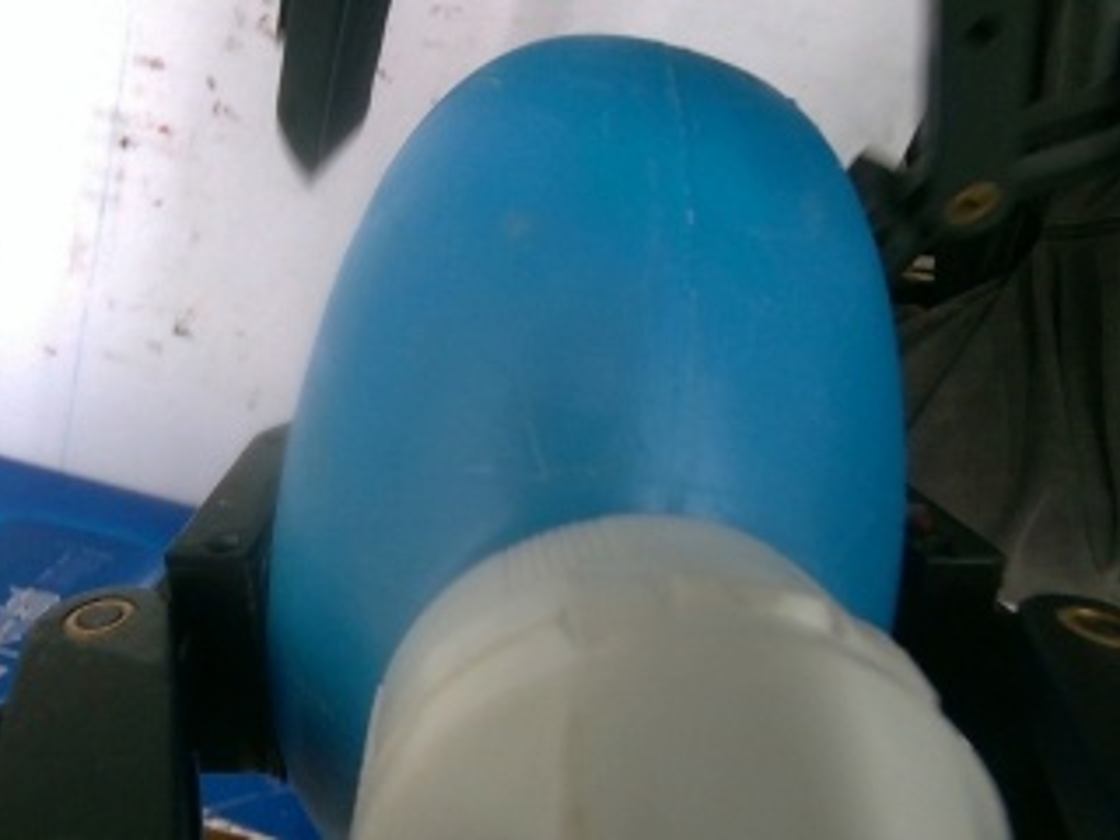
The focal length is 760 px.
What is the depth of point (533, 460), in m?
0.073
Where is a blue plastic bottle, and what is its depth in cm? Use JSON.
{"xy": [607, 348], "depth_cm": 7.3}
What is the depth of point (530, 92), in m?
0.085
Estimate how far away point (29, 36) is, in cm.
28.5
